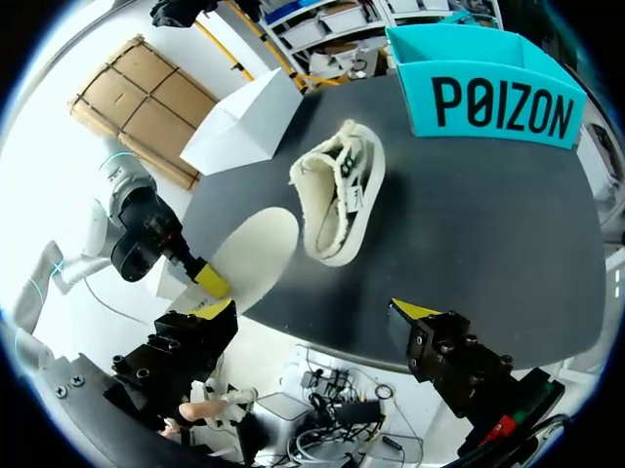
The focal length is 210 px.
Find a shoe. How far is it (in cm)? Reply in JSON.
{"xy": [337, 177], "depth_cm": 24.9}
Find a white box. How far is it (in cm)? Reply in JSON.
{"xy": [235, 136], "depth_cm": 45.4}
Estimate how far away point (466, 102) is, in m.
0.21
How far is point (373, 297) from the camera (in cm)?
26.3
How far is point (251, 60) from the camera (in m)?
1.55
